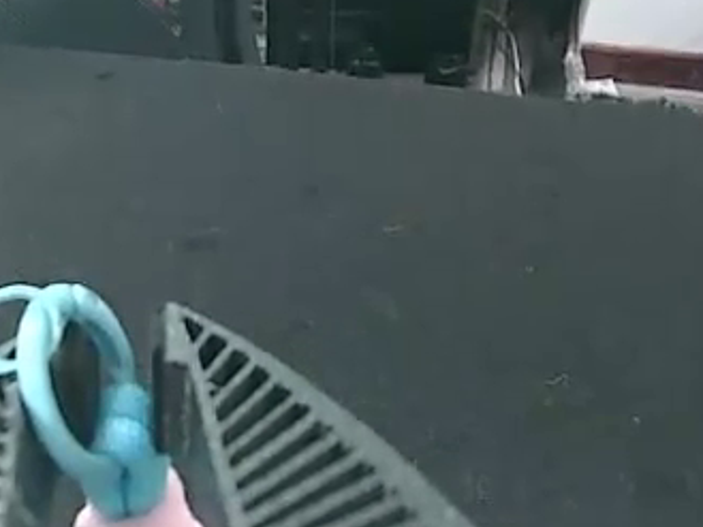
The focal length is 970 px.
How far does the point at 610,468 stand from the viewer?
0.284 meters

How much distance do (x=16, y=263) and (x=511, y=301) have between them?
0.165m

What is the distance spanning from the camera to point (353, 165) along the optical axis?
0.365 metres

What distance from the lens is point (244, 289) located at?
1.050 ft

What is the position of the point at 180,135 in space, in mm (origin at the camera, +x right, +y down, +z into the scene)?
(-66, -50, 372)

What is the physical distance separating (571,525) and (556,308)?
75mm

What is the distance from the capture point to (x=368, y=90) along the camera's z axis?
1.300 ft

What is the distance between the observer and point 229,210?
0.345 m

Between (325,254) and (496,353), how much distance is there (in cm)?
6.5

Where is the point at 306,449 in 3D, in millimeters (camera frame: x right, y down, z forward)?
(-5, 20, 108)

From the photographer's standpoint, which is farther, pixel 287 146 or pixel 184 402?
pixel 287 146

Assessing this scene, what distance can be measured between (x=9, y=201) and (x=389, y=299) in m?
0.143

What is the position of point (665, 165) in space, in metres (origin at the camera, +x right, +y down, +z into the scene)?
(0.113, -0.037, 0.372)

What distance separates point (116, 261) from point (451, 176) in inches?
4.99

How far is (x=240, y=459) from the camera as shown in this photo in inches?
4.19

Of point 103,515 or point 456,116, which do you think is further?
point 456,116

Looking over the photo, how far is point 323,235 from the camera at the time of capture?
33.8 centimetres

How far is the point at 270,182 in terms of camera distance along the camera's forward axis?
356mm

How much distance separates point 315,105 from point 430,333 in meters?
0.120

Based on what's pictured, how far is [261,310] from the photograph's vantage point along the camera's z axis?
314 millimetres

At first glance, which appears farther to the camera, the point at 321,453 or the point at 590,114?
the point at 590,114
